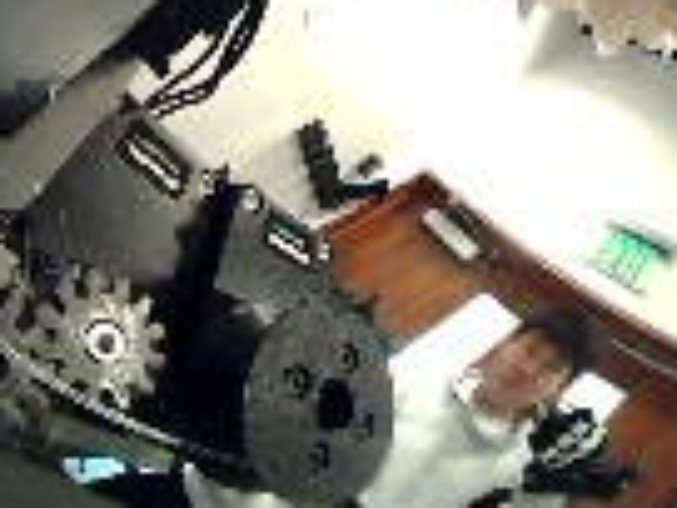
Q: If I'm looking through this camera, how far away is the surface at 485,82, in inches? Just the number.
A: 71.4
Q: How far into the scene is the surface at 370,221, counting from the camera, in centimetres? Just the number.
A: 182.3
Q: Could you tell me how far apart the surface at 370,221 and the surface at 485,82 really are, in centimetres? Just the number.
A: 90.3
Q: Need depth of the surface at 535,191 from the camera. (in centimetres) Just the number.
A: 165.9
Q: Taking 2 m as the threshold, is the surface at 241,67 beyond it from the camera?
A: no
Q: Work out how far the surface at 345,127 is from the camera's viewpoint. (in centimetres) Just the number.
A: 150.7
